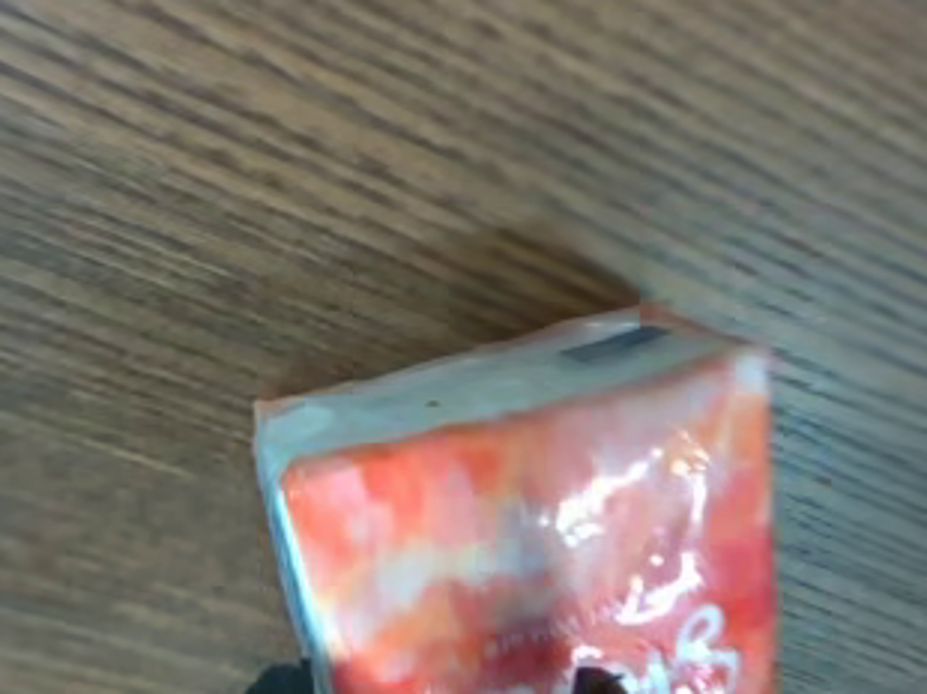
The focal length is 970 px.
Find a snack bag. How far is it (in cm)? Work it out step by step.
Pixel: (518, 492)
Edge pixels: (302, 641), (774, 580)
Span in the image = sqrt((774 - 302)^2 + (641 - 580)^2) = 476 px
Physical span ≈ 4.9 cm
Depth = focal length * physical span / span in the image = 970 * 4.9 / 476 = 10.0 cm
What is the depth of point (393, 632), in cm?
9.2
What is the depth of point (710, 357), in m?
0.099
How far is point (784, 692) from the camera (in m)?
0.146
